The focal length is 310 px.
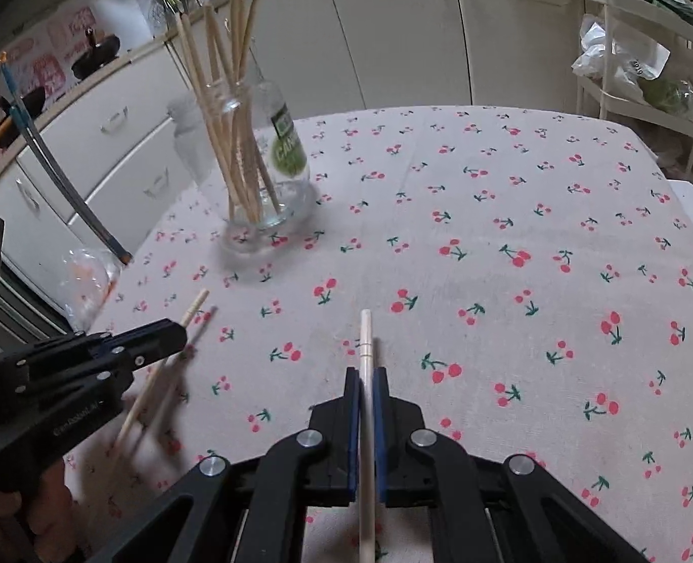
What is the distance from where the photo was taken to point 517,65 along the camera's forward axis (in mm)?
660

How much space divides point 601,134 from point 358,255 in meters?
0.269

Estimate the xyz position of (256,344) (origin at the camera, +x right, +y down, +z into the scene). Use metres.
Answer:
(-0.052, 0.036, 0.171)

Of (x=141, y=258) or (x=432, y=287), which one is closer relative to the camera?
(x=432, y=287)

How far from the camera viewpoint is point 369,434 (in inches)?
4.21

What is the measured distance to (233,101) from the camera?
0.520ft

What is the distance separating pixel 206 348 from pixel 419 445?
15.4cm

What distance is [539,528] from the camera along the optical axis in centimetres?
3.8

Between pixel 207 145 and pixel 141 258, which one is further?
pixel 141 258

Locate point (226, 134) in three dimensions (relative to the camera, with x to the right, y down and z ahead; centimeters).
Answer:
(-7.5, -9.2, 16.9)

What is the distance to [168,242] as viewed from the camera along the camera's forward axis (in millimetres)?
274

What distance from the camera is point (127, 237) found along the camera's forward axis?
3.222ft

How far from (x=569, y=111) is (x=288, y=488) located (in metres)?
1.123

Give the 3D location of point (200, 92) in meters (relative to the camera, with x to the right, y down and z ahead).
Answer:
(-0.091, -0.117, 0.150)

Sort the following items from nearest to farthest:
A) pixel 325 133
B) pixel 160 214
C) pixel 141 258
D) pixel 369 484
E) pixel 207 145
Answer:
pixel 369 484, pixel 207 145, pixel 141 258, pixel 325 133, pixel 160 214

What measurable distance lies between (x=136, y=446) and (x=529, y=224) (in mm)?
291

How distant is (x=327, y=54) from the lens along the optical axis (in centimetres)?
86.6

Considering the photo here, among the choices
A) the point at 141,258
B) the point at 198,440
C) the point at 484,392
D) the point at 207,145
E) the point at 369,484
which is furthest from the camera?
the point at 141,258

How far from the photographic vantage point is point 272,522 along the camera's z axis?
4.7 centimetres

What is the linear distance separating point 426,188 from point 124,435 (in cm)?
27.2

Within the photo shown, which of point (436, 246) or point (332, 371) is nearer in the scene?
point (332, 371)

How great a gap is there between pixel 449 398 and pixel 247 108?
19.6 cm

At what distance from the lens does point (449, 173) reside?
21.7 centimetres
